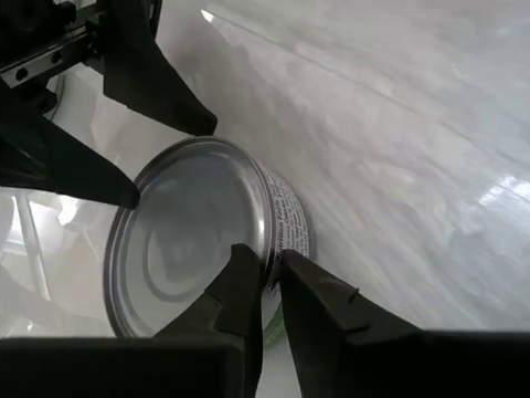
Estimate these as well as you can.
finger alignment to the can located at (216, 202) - 1.7 centimetres to the left and 1.1 centimetres up
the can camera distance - 12.5 centimetres
